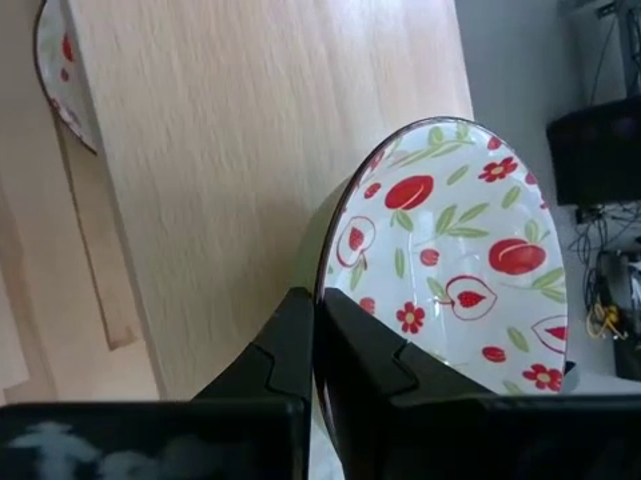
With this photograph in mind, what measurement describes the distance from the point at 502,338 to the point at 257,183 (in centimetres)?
10.9

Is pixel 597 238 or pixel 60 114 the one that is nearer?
pixel 60 114

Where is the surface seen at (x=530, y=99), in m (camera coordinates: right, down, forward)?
(1.099, -0.742, 2.378)

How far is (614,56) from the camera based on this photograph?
2.625m

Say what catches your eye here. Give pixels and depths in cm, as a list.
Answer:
- floral bowl (465, 260): 16.7 cm

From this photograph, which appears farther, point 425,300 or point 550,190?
point 550,190

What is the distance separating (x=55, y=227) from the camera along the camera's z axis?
23.7cm

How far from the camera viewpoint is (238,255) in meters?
0.151

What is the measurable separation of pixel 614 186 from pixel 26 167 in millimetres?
2676

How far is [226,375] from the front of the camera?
63 mm

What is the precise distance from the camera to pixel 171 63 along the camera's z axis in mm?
138

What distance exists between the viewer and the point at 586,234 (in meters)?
2.734

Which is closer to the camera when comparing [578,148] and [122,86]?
[122,86]

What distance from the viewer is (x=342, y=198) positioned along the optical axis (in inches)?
4.20

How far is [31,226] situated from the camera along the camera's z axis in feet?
0.753

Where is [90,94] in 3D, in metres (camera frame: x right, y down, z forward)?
(-0.068, -0.043, 0.122)

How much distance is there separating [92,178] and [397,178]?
0.652 ft

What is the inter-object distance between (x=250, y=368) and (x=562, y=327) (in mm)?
142
